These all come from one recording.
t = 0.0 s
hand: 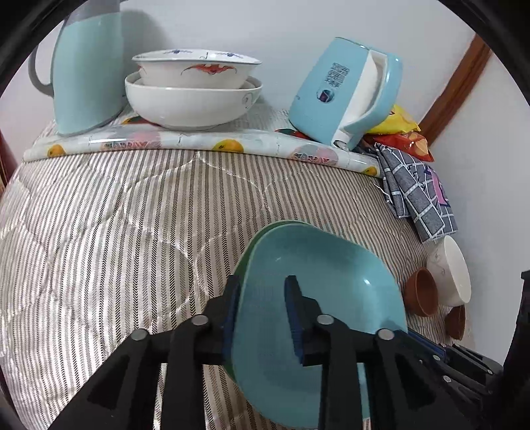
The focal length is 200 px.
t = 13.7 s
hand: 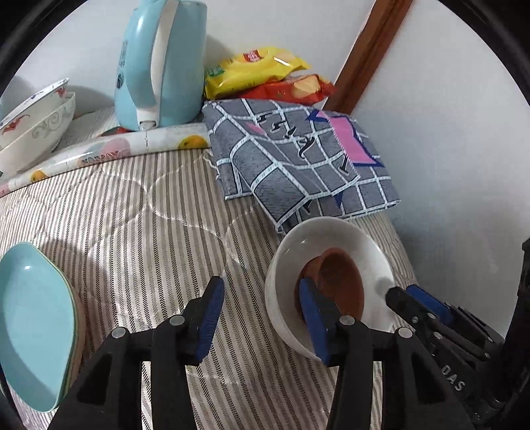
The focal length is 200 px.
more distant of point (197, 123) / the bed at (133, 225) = point (197, 123)
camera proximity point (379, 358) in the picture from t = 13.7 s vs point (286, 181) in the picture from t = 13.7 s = point (379, 358) in the picture from t = 13.7 s
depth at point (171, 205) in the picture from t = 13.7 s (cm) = 20.1
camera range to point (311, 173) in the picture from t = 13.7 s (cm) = 23.0
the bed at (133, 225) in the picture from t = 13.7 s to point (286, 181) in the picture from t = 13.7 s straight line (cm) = 15.6
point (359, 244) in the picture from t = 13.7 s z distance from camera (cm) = 17.6
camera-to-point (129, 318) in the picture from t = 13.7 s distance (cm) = 13.4
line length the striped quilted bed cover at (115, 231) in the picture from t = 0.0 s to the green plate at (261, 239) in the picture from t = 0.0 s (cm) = 13.2
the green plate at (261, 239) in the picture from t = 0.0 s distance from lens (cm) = 14.2
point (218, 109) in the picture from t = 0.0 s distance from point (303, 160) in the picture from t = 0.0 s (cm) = 13.9
